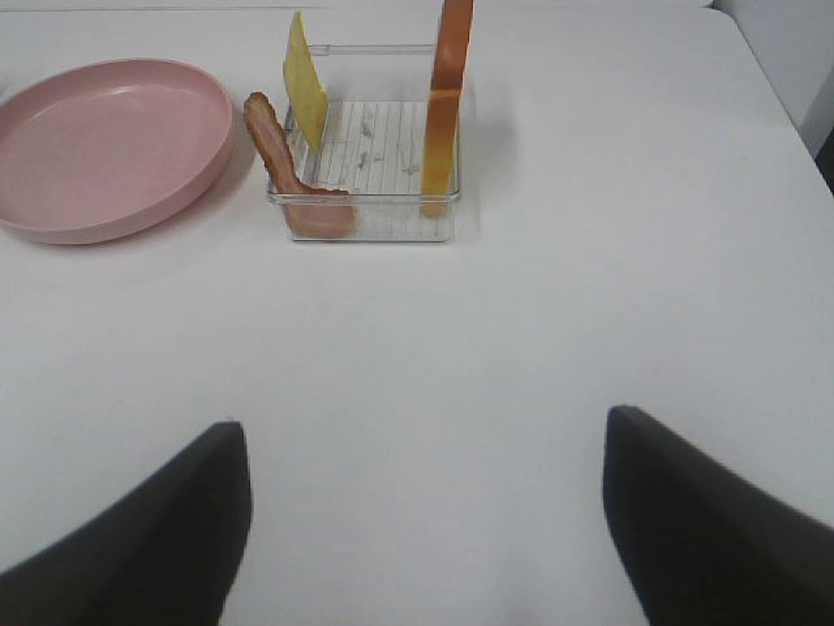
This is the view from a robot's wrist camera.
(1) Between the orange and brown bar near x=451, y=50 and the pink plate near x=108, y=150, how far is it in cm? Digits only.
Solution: 30.0
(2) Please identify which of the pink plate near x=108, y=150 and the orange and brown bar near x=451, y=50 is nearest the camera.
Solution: orange and brown bar
